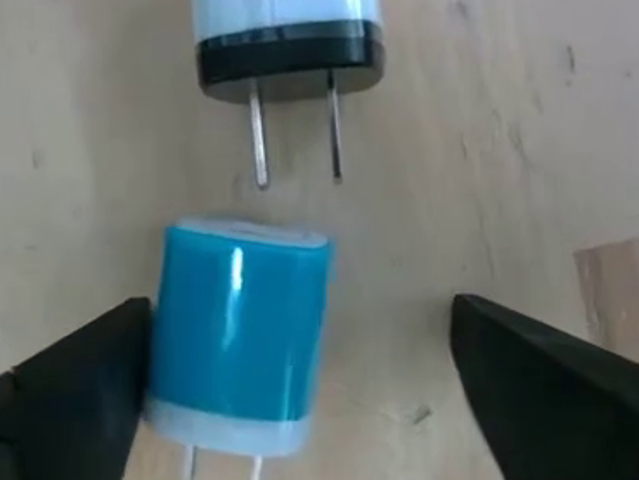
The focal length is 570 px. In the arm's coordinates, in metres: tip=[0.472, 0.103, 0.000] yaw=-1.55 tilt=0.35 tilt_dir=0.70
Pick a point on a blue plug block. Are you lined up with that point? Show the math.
Blue plug block: at (236, 330)
Going straight down, the gripper lands at: (314, 325)
Offset right in the picture ~ -0.008 m
Offset up in the picture ~ 0.006 m
Picture right, in the arm's axes = (cos(yaw), sin(yaw)) = (cos(-1.55), sin(-1.55)) = (0.021, -1.000)
Picture up, in the arm's axes = (-sin(yaw), cos(yaw)) = (1.000, 0.021)
Move = offset right * picture right + offset up * picture up = -0.008 * (0.021, -1.000) + 0.006 * (1.000, 0.021) = (0.006, 0.008) m
Goal = tip + move = (0.472, 0.103) + (0.006, 0.008) = (0.478, 0.111) m
Length of the move = sqrt(0.006**2 + 0.008**2) = 0.010 m
Lined up (within 0.02 m)? 0.010 < 0.02, so yes
